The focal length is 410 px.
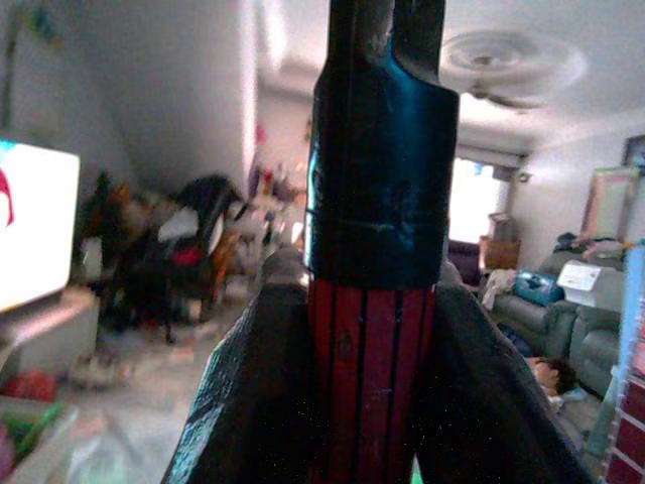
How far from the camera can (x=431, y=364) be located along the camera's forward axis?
0.064m

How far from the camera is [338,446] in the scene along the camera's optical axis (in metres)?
0.065

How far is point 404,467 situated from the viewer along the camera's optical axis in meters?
0.067

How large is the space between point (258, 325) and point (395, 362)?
21 millimetres

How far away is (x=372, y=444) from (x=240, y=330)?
27 millimetres

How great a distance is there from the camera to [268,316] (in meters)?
0.065

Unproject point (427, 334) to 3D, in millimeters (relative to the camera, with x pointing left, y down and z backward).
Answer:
(-16, 14, -64)

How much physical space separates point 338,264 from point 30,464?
1.082 meters

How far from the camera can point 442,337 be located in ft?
0.209

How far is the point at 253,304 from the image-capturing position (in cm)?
6.9

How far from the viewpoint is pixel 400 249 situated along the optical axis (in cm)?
5.8

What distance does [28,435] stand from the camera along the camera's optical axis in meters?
0.869

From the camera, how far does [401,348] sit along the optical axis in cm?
6.2

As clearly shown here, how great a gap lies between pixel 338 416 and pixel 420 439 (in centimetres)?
1.4

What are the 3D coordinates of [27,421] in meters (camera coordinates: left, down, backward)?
(0.649, 0.393, -0.898)

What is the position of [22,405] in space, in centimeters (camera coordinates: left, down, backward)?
(67.7, 36.8, -92.1)
